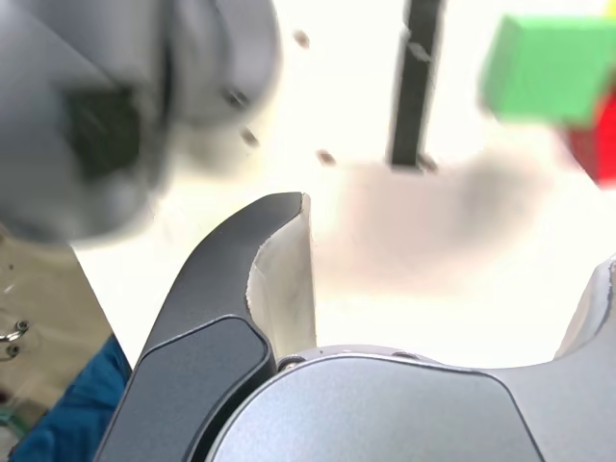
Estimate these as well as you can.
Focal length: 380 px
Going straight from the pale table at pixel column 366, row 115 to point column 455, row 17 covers 2.6 inches.
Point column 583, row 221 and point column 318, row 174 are 6.6 inches apart.
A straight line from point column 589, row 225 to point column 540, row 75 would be 4.9 inches long.
